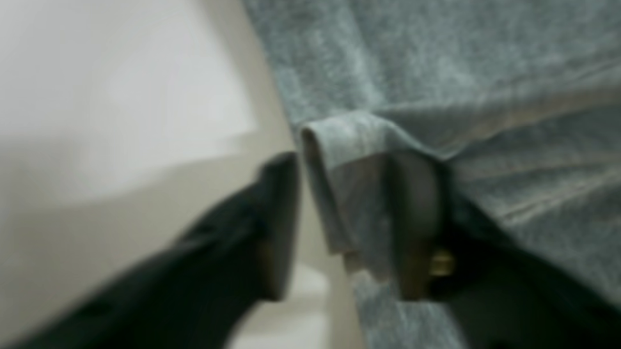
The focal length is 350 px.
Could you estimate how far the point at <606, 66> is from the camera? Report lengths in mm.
About 94 millimeters from the camera.

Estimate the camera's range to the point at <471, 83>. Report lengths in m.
0.10 meters, roughly.

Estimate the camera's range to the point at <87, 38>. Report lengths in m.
About 0.15 meters from the camera.

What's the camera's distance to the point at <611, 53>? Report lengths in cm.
Its depth is about 9 centimeters.

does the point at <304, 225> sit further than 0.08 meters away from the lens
Yes.

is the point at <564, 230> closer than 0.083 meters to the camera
No.

